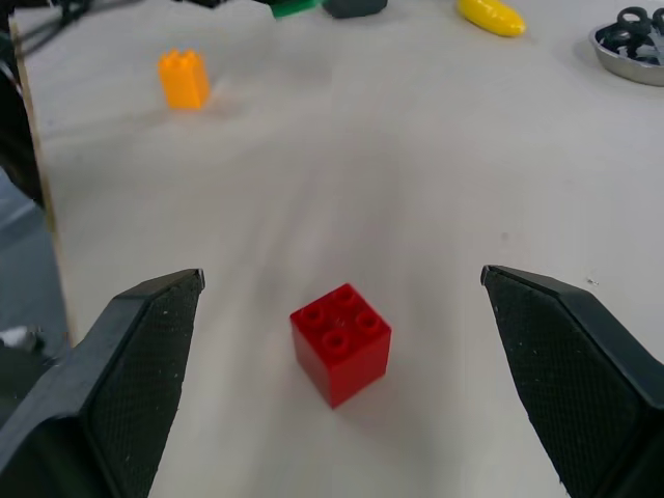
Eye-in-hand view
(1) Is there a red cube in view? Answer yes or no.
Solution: Yes.
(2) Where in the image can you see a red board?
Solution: I can't tell, because I don't see any red board.
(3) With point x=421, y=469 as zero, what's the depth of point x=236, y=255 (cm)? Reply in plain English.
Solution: The depth offset of point x=236, y=255 relative to point x=421, y=469 is 8.6cm.
